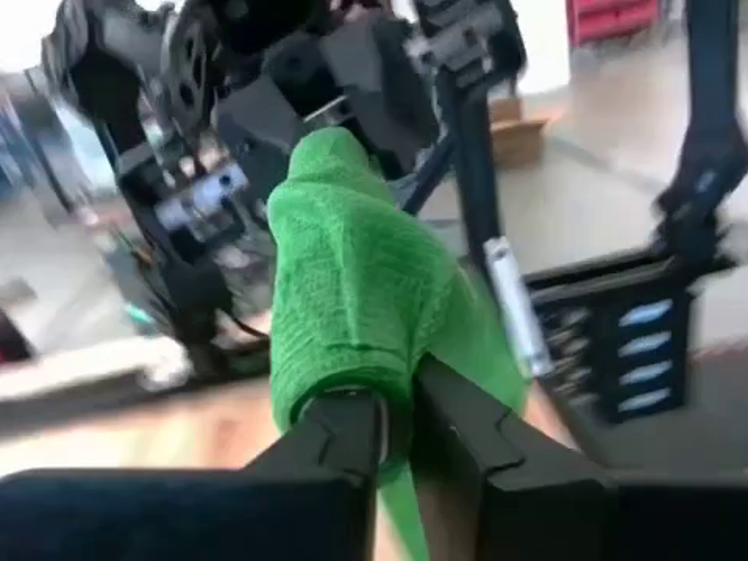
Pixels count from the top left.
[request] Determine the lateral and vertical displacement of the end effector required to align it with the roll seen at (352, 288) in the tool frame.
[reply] Roughly 0.9cm left and 2.1cm up.
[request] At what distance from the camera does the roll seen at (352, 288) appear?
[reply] Somewhere near 9.8cm.
